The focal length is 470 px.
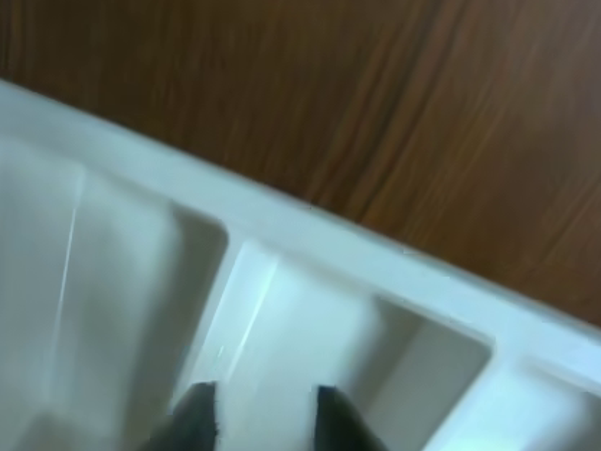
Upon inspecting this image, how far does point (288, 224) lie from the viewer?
0.169 m

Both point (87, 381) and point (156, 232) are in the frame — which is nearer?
point (156, 232)

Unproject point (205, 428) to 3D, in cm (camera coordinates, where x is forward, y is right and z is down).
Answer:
(7.7, -1.6, 3.4)

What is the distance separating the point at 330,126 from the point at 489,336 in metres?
0.101

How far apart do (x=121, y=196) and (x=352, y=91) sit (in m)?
0.119

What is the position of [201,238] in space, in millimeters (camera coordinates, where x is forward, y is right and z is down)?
(223, -48, 6)

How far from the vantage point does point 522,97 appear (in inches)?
7.18

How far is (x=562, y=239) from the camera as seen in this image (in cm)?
20.0

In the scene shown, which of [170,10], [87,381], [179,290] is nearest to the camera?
[170,10]

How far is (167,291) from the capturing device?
0.237 metres

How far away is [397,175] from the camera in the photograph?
0.200m

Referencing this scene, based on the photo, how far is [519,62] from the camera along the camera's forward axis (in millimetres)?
178

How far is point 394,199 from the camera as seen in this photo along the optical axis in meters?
0.205

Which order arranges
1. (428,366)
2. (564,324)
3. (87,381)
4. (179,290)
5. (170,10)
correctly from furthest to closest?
(87,381) → (179,290) → (428,366) → (170,10) → (564,324)

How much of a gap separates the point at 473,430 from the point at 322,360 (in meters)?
0.083

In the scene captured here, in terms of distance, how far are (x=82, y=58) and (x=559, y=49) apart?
0.192 metres

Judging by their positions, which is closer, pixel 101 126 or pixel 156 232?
pixel 101 126

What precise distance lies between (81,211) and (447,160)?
17.3cm

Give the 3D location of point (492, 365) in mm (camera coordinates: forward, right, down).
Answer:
(173, 69, 50)

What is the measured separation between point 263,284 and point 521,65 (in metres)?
0.141

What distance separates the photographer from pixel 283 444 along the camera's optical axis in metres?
0.264

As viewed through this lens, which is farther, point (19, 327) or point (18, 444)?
point (18, 444)

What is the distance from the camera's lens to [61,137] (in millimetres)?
170
